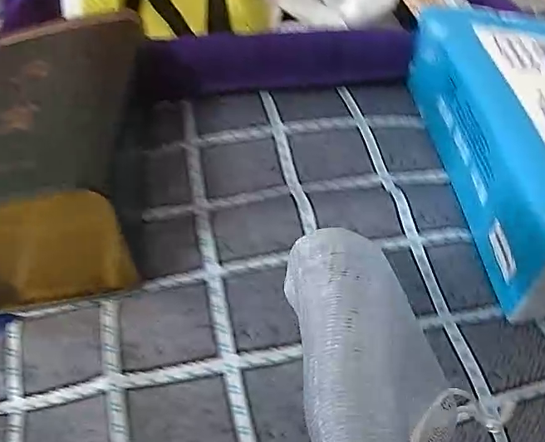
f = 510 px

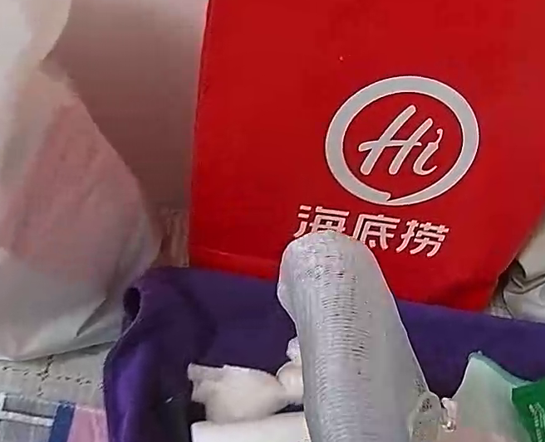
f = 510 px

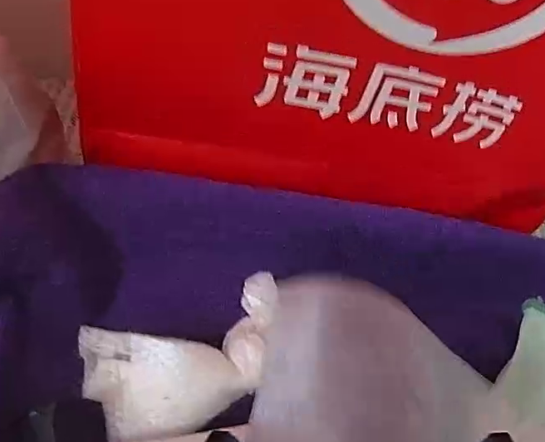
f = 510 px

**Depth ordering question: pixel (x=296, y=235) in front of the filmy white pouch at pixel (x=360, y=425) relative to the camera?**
No

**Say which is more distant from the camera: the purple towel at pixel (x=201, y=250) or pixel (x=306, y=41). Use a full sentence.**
Ranking the purple towel at pixel (x=201, y=250) and pixel (x=306, y=41) by depth, the farther comes out as the purple towel at pixel (x=201, y=250).

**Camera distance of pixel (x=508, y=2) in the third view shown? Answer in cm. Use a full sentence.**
From the look of it, pixel (x=508, y=2) in the third view shown is 13.9cm from the camera.

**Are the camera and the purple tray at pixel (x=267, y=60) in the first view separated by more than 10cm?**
Yes

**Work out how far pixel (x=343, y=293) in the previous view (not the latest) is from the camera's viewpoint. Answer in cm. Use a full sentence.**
From the look of it, pixel (x=343, y=293) in the previous view (not the latest) is 10.5cm from the camera.

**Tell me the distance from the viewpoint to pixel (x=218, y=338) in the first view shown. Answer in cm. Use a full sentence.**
The depth at pixel (x=218, y=338) in the first view shown is 18.2cm.

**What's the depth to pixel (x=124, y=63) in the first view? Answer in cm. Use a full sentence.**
Pixel (x=124, y=63) in the first view appears at a camera distance of 19.9cm.

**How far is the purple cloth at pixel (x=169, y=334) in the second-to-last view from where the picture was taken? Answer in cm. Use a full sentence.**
In camera coordinates, the purple cloth at pixel (x=169, y=334) in the second-to-last view has a depth of 30.0cm.

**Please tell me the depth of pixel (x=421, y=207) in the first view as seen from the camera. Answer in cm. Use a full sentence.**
From where the picture was taken, pixel (x=421, y=207) in the first view is about 22.4cm away.

